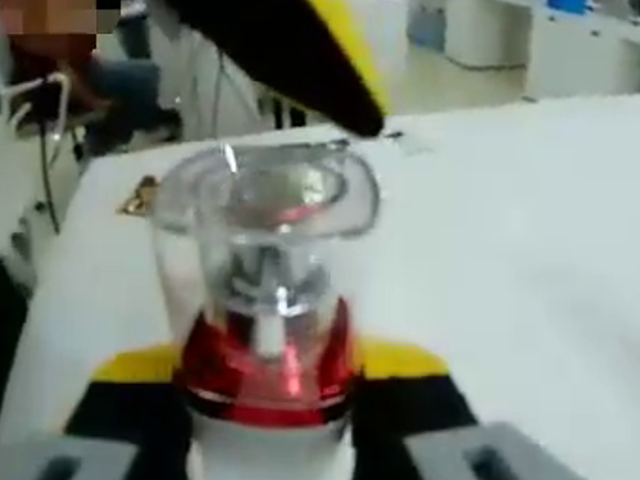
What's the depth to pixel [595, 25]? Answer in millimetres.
Approximately 1827 millimetres.

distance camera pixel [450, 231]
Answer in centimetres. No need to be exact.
32 centimetres from the camera.

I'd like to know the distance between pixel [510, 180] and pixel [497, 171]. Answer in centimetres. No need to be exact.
I'd say 2 centimetres.

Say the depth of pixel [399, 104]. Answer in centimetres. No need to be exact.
It's roughly 201 centimetres from the lens.

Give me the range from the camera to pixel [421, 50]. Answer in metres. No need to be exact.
I'd say 3.71 metres.

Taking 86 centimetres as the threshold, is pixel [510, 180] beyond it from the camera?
No

